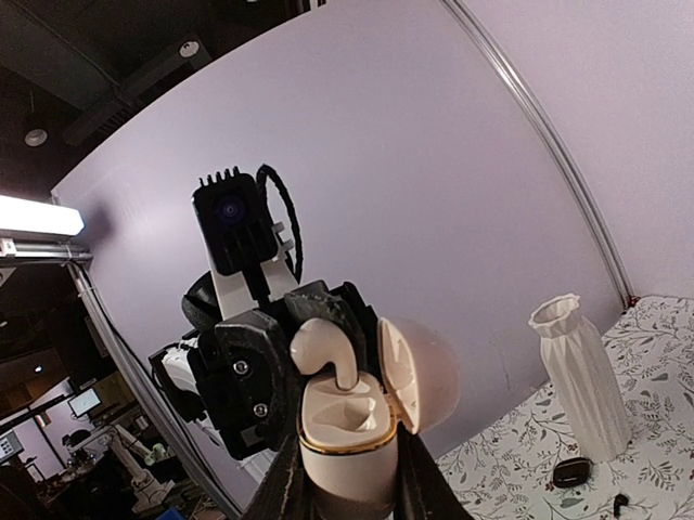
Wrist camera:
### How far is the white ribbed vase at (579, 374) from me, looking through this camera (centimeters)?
36.1

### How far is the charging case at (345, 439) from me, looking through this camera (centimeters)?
6.9

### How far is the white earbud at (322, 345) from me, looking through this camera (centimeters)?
10.5

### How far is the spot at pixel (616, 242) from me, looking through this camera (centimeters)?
68.0

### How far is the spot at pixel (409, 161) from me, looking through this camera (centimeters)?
70.2

